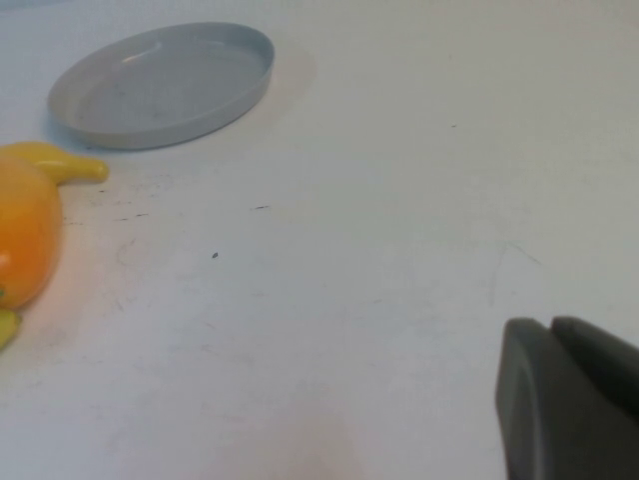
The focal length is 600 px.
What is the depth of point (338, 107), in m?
0.447
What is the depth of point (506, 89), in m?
0.440
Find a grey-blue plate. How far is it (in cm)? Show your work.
Position in the image: (165, 84)
Opposite edges: (49, 113), (274, 62)
Span in pixels = sqrt((274 - 49)**2 + (113 - 62)**2) = 231 px
Real span ~ 17.7 cm
Depth = focal length * real span / span in pixels = 600 * 17.7 / 231 = 46.0 cm
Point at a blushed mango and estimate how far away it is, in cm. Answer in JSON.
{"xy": [24, 241], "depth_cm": 29.6}
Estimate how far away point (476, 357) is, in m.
0.269
